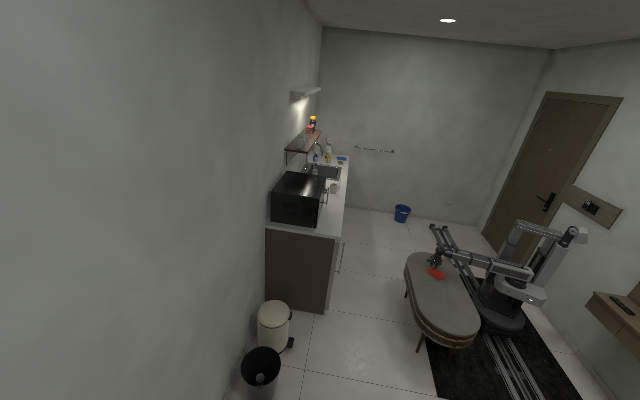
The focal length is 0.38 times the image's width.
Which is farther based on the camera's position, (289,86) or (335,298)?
(335,298)

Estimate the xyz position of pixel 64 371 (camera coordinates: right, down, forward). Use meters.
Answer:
(-0.592, 0.397, 0.596)

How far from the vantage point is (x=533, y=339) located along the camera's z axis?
243.5cm

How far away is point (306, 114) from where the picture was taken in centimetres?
321.2

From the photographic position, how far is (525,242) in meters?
3.151

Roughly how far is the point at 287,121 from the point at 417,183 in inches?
104.47

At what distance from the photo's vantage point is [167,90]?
0.786m

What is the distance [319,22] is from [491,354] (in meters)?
3.929

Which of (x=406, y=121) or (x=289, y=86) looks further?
(x=406, y=121)

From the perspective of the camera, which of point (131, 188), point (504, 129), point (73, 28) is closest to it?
point (73, 28)

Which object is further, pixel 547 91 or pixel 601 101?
pixel 547 91

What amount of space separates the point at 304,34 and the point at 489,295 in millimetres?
3084

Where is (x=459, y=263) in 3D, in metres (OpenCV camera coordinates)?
(1.835, 0.835, 3.382)

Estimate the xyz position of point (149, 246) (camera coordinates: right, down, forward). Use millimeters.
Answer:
(-537, 147, 810)

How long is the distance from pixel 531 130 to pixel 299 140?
10.240 feet

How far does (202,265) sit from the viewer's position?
3.828 feet

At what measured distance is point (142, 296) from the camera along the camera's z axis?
0.813m

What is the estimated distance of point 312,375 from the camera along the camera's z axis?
1955mm

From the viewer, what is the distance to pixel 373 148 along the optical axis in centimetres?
400.1

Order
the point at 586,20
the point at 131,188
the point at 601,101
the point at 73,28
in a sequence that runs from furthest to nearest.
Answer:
the point at 601,101, the point at 586,20, the point at 131,188, the point at 73,28

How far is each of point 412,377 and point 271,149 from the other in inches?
82.17

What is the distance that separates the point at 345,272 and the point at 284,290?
0.889m

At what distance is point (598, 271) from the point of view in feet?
7.397
